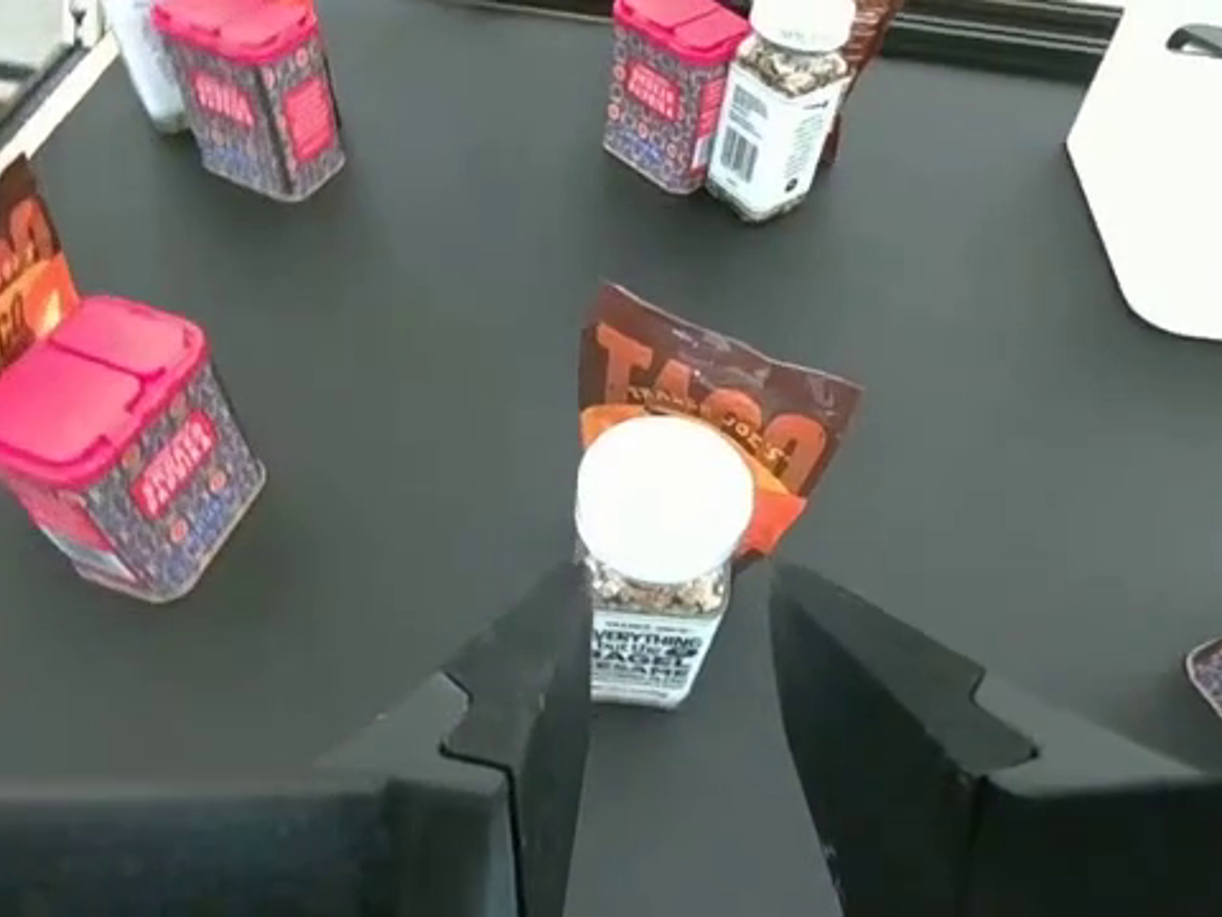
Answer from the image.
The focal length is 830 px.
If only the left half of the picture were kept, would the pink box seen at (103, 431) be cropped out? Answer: no
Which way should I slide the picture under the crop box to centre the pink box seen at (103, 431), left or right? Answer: right
